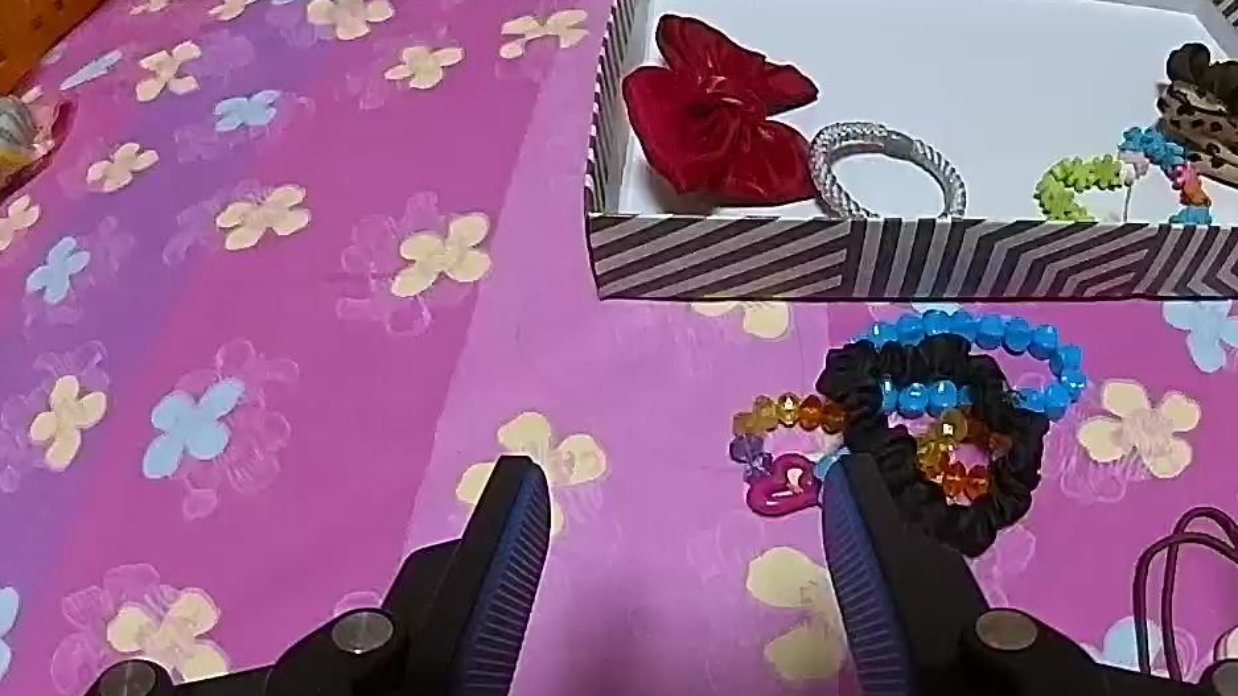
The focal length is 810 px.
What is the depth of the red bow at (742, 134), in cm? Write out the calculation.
Actual size ≈ 7.5 cm
Endpoints: (625, 75), (810, 169)
Size in the image = √((810 − 625)² + (169 − 75)²) = 208 px
Depth = focal length × actual size ÷ size in the image = 810 × 7.5 ÷ 208 = 29.2 cm
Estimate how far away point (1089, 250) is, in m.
0.23
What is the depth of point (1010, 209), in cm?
28.5
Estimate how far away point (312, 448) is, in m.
0.22
